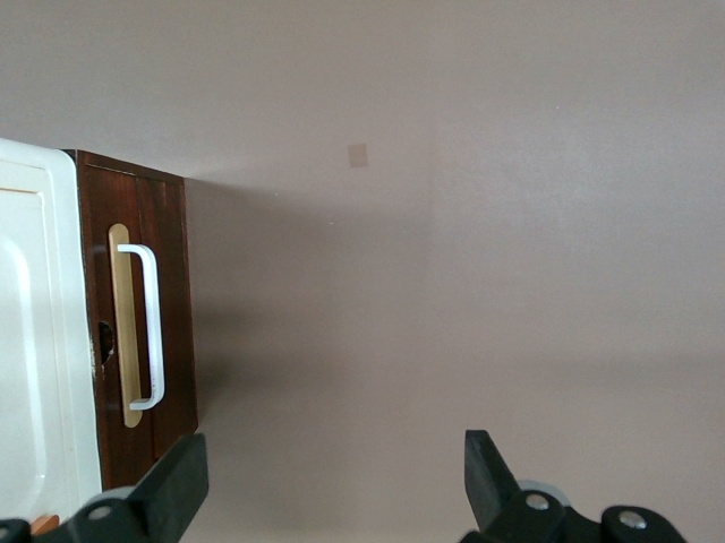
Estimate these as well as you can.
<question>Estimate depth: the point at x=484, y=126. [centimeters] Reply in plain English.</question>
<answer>About 55.6 centimetres from the camera.</answer>
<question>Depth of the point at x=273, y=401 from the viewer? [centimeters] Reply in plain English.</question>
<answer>It's 61.2 centimetres away.</answer>
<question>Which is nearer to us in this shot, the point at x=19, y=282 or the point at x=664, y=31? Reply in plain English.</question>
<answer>Going with the point at x=19, y=282.</answer>
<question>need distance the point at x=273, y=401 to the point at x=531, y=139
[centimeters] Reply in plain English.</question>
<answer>I'd say 49.0 centimetres.</answer>
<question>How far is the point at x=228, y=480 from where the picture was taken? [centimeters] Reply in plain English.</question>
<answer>Roughly 63.0 centimetres from the viewpoint.</answer>
